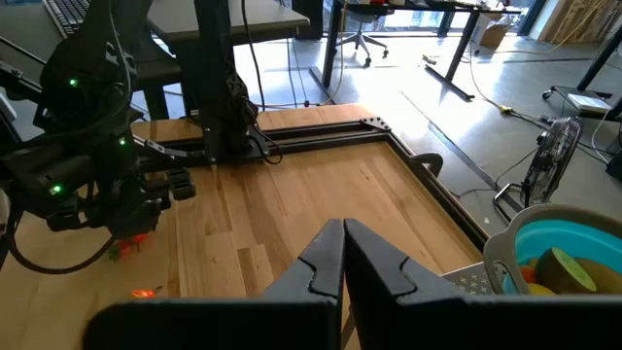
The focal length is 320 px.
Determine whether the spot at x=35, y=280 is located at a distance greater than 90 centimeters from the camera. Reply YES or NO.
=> NO.
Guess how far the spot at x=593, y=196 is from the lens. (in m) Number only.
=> 2.101
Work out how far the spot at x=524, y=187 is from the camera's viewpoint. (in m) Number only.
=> 1.691
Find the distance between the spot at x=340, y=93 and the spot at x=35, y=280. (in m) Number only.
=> 2.637
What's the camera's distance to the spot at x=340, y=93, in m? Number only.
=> 2.843
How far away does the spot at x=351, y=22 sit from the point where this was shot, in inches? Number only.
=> 139.3
